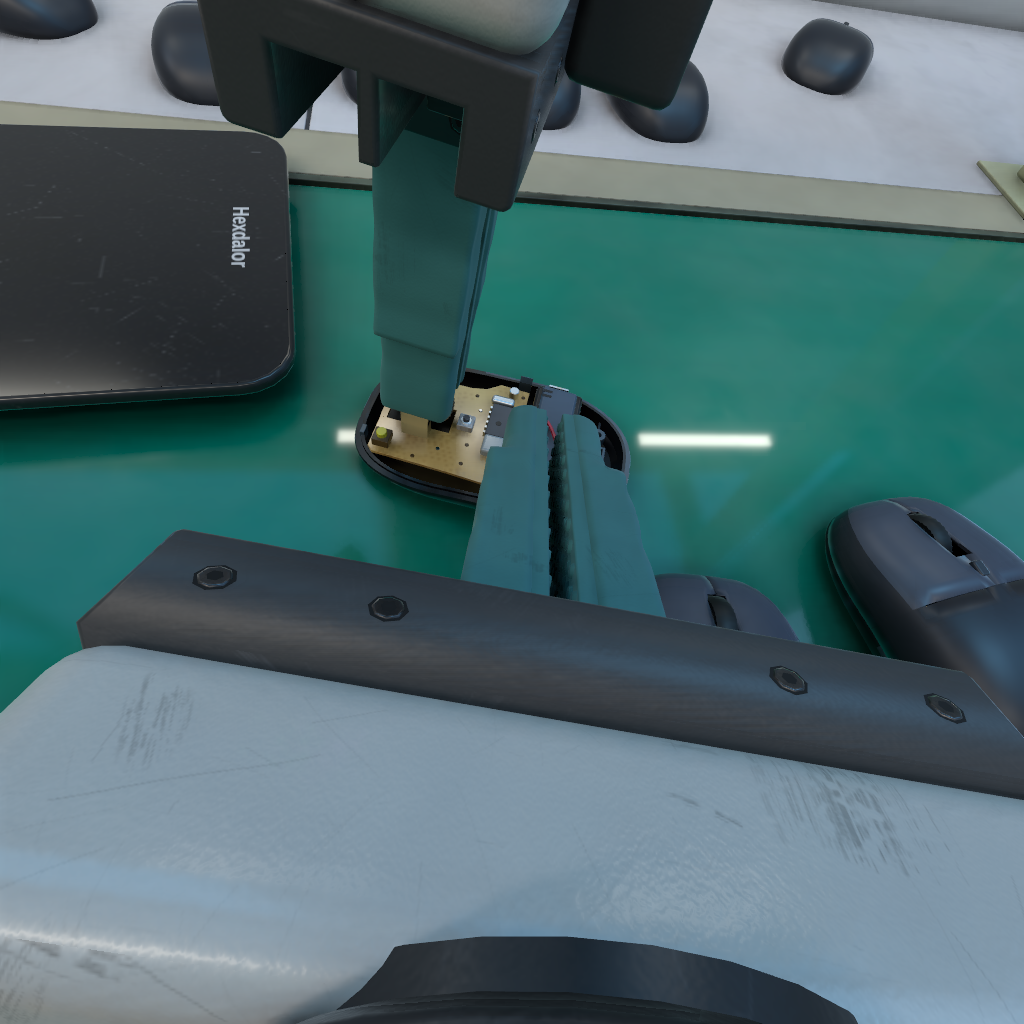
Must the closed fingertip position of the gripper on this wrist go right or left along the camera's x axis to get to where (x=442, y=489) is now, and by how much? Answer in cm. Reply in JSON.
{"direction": "left", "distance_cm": 3.6}

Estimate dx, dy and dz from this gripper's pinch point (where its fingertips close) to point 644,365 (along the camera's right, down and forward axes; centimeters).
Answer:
(5.1, -4.7, 8.4)

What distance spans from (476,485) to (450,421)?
0.032 meters

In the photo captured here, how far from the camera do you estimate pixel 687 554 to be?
0.219 m

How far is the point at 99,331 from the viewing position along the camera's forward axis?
0.695 ft

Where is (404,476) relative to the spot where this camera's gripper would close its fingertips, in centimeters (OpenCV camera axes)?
(-5.0, 0.8, 2.4)

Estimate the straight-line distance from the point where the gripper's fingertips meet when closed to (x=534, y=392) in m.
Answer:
0.062

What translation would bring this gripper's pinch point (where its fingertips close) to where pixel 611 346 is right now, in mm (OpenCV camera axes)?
(36, -57, 87)

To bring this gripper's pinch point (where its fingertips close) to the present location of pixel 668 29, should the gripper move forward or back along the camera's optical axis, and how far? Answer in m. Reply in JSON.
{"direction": "back", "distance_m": 0.086}

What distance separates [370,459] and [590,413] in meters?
0.090

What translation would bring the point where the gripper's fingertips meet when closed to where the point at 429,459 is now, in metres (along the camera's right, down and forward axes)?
(-0.042, 0.002, 0.028)

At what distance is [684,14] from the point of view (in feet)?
0.315

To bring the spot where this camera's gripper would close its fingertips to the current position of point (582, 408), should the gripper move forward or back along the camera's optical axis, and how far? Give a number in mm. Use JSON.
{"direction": "forward", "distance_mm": 53}

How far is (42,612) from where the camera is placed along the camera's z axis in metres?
0.177

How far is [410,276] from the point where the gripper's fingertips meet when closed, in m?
0.065

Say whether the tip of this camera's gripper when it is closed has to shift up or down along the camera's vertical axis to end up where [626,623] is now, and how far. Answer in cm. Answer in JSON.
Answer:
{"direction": "down", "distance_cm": 3.6}

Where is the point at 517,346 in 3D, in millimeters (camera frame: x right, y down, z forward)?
(3, -76, 263)

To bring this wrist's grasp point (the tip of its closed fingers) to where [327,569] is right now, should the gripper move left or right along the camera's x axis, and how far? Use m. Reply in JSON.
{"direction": "left", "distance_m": 0.035}

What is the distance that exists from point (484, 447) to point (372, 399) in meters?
0.051

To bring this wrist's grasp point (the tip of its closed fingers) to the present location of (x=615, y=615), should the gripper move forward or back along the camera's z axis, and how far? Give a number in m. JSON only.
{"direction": "back", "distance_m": 0.108}
